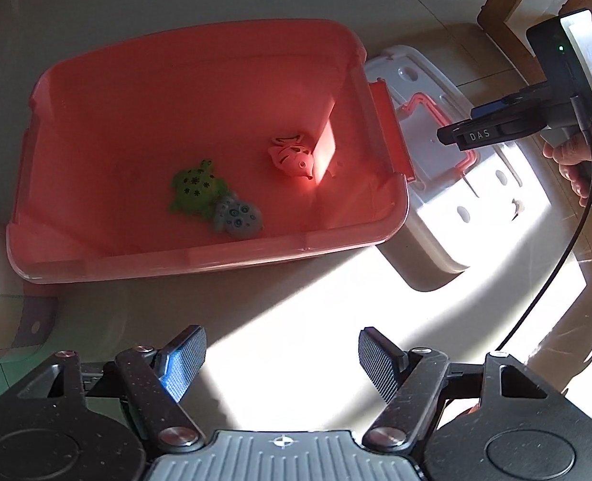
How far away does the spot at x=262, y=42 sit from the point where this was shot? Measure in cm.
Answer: 26.3 cm.
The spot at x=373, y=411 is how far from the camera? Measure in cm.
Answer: 33.8 cm.
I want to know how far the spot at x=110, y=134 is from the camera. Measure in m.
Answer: 0.319 m.
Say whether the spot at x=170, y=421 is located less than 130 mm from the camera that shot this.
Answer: Yep.
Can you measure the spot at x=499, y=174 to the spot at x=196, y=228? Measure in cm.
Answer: 37.7 cm.
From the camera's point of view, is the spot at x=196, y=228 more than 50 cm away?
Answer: Nope.
